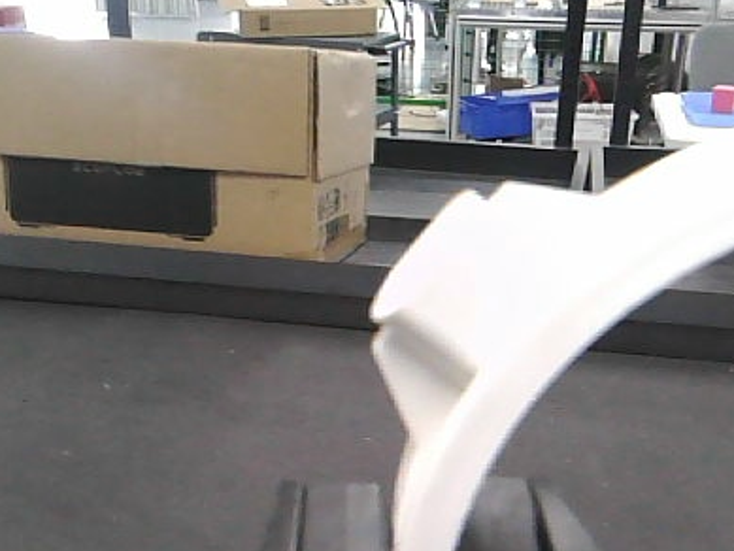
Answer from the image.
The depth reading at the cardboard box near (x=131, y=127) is 1001 millimeters.
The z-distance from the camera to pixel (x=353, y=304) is 989 millimeters.
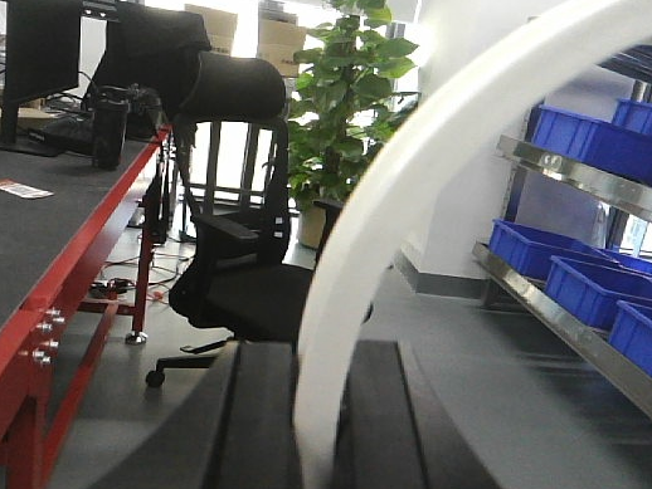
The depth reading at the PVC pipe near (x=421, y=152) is 85 millimeters.
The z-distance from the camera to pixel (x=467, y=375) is 2472 millimeters.
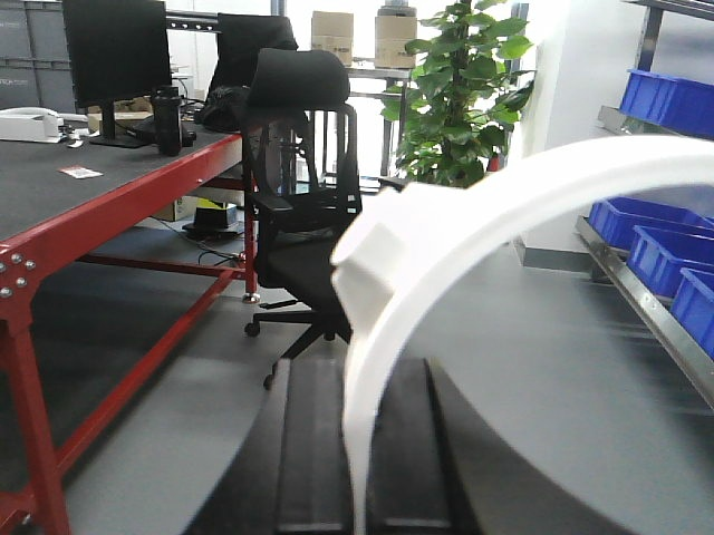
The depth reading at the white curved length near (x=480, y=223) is 83 millimeters.
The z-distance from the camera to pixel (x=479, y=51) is 3075 millimeters.
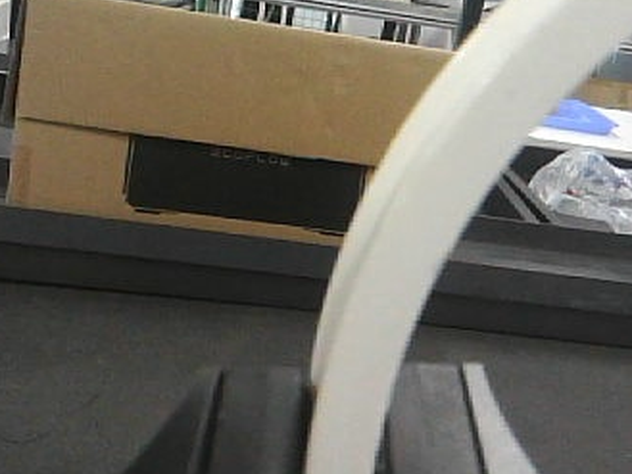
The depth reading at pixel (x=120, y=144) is 934 millimeters.
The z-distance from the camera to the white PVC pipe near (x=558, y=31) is 86 millimeters.
